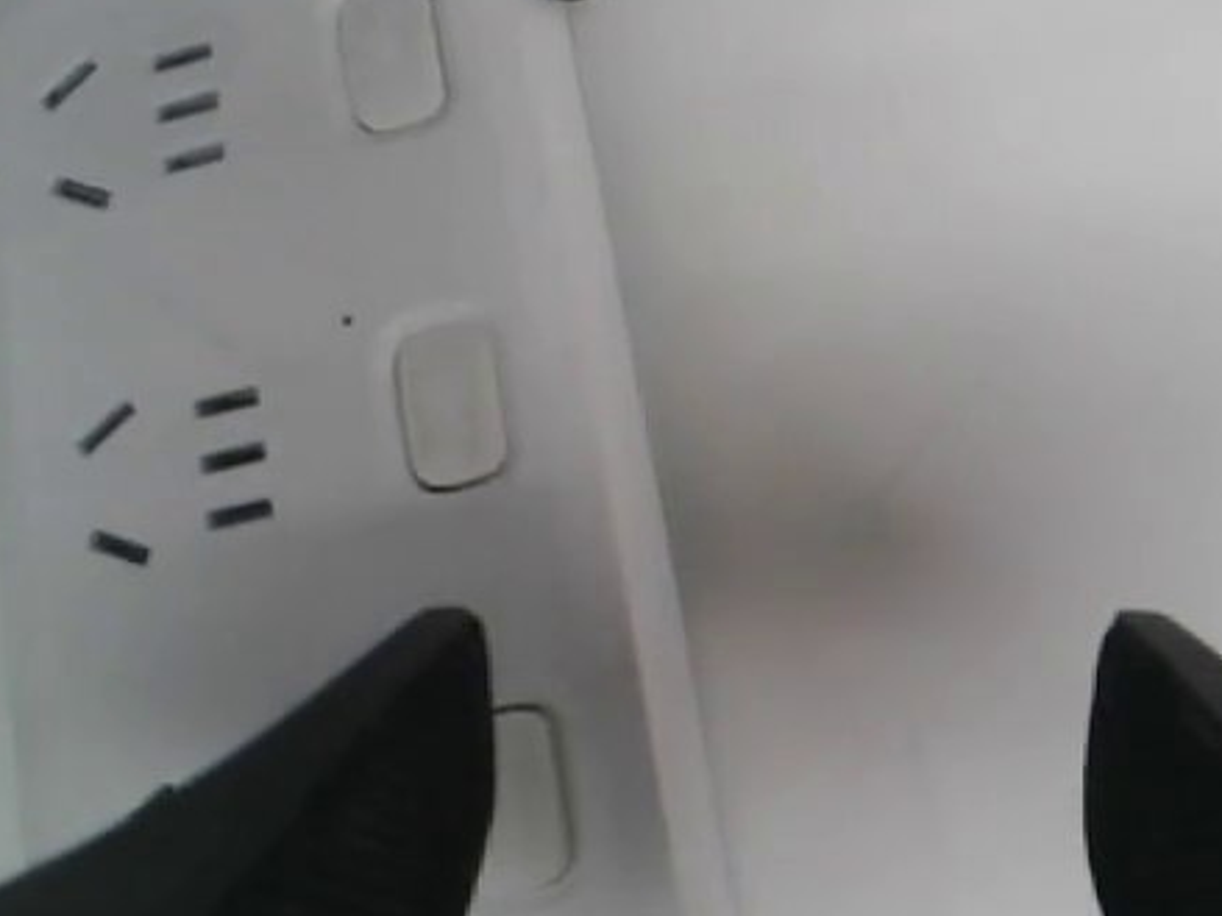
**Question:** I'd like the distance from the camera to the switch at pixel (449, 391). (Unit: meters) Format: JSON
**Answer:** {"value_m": 0.15}

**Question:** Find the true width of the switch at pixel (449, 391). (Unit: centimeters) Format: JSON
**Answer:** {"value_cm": 1}

